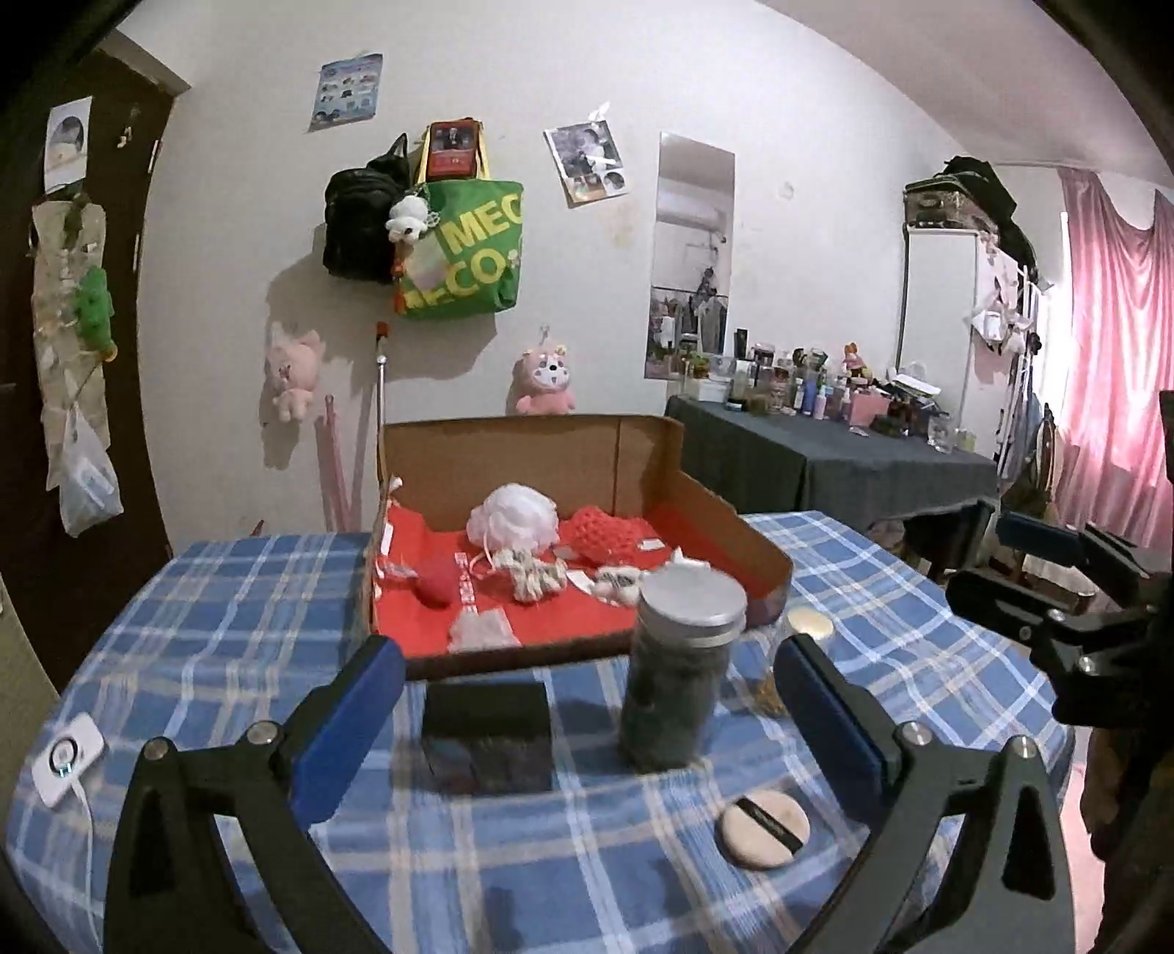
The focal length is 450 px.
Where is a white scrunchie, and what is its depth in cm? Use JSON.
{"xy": [536, 577], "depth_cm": 40.8}
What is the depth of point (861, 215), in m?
1.368
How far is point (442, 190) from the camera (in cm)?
86.8
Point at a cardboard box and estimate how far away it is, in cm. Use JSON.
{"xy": [734, 522], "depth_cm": 45.2}
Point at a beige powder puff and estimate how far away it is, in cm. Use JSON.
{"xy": [764, 828], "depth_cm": 19.6}
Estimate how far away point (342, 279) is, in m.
1.033
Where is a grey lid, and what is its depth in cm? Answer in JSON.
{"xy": [693, 598], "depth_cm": 22.2}
